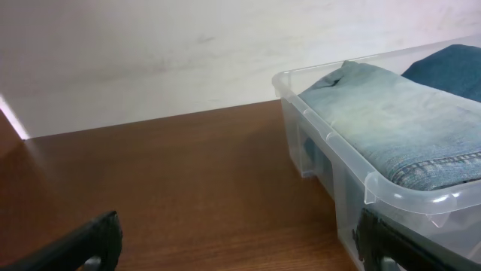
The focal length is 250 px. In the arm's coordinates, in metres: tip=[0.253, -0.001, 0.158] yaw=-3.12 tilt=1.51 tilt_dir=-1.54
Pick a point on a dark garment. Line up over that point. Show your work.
Dark garment: pixel (448, 71)
Where the gripper would land: below the picture
Gap right in the picture ≈ 0.266 m
Gap up in the picture ≈ 0.251 m
Picture right, in the arm's axes = (cos(yaw), sin(yaw)) = (cos(-3.12), sin(-3.12)) = (-1.000, -0.022)
Picture up, in the arm's axes = (-sin(yaw), cos(yaw)) = (0.022, -1.000)
Move = gap right × picture right + gap up × picture up = 0.266 × (-1.000, -0.022) + 0.251 × (0.022, -1.000) = (-0.260, -0.257) m
Goal = tip + move = (0.253, -0.001) + (-0.260, -0.257) = (-0.007, -0.258) m
Distance to move = √((-0.260)² + (-0.257)²) = 0.366 m
Lined up already (within 0.02 m)? 0.366 ≥ 0.02, so no
